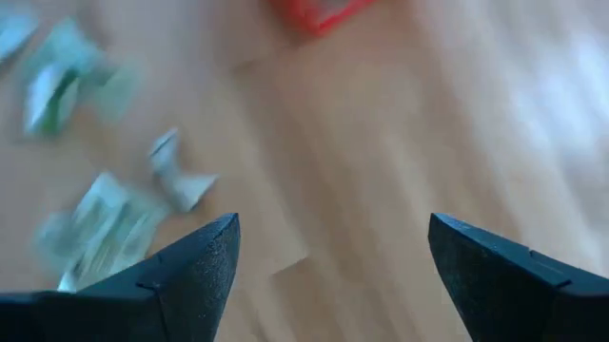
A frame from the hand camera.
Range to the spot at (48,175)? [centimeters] The depth of the spot at (48,175) is 19.1 centimeters.
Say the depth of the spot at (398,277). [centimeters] The spot at (398,277) has a depth from the camera of 23.0 centimeters.
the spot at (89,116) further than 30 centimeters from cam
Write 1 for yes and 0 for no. 0
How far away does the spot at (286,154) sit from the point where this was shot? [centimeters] The spot at (286,154) sits 21.9 centimeters from the camera.
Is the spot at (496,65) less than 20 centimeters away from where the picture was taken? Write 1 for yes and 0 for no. 0
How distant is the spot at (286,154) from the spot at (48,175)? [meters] In the real scene, the spot at (48,175) and the spot at (286,154) are separated by 0.151 meters, point to point.
